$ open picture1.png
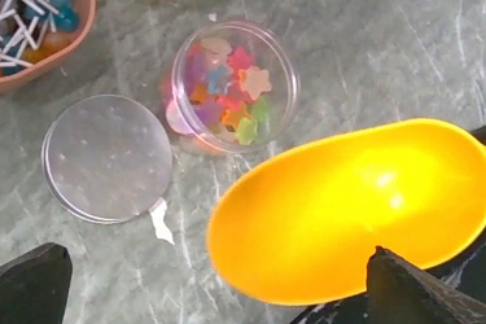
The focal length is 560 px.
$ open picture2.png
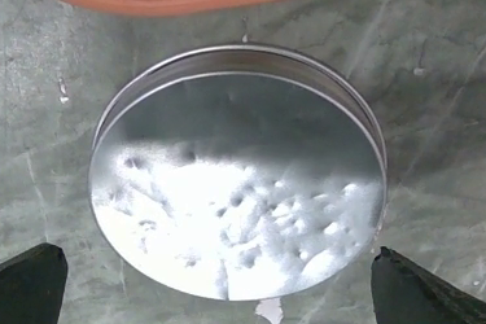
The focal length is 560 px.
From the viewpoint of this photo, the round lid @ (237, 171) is 14.9 centimetres away.
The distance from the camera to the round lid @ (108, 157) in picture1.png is 36.1 centimetres.
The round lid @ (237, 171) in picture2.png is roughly 7.9 centimetres across.
